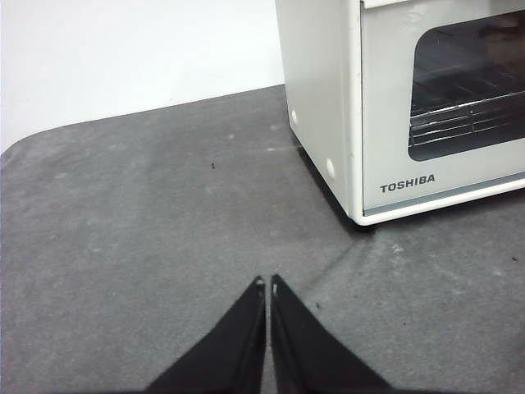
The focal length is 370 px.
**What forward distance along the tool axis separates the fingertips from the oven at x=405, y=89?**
5.0 inches

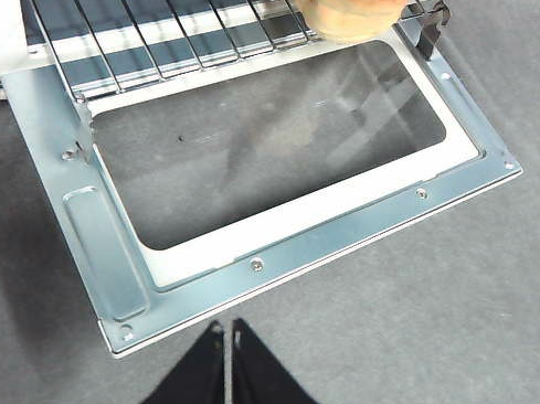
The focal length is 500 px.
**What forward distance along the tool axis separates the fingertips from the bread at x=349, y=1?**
6.6 inches

